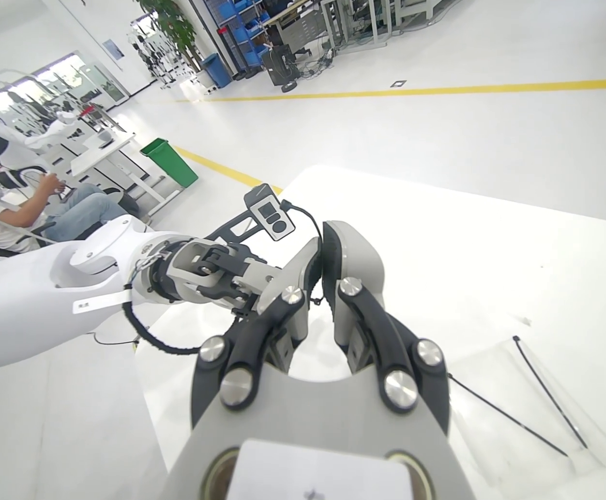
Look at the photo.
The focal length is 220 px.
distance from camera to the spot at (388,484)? About 1.8 in
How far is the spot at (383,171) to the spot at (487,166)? About 23.2 in
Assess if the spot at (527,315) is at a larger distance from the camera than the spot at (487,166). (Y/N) N
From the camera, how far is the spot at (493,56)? About 62.5 in
